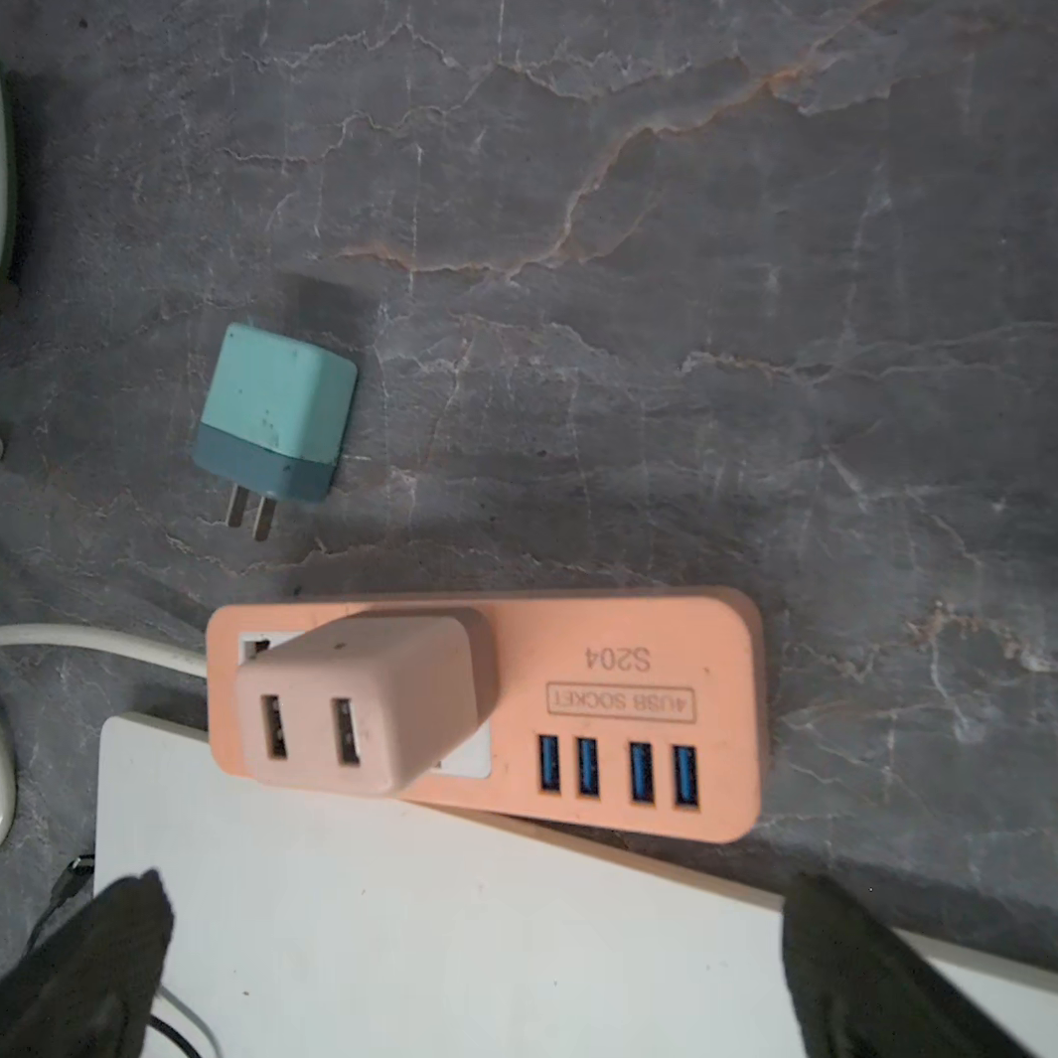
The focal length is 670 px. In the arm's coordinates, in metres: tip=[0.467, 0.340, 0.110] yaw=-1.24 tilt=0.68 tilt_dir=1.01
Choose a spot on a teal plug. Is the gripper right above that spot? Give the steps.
Teal plug: pixel (273, 420)
Spot straight below the gripper: (606, 780)
Gap right in the picture ≈ -0.104 m
Gap up in the picture ≈ 0.085 m
Picture right, in the arm's axes = (cos(yaw), sin(yaw)) = (cos(-1.24), sin(-1.24)) = (0.325, -0.946)
Picture up, in the arm's axes = (-sin(yaw), cos(yaw)) = (0.946, 0.325)
Move = gap right · picture right + gap up · picture up = -0.104 · (0.325, -0.946) + 0.085 · (0.946, 0.325) = (0.047, 0.126) m
Target = tip + move = (0.467, 0.340) + (0.047, 0.126) = (0.514, 0.466) m
Length of the move = √(0.047² + 0.126²) = 0.134 m
Lined up (within 0.02 m)? 0.134 ≥ 0.02, so no
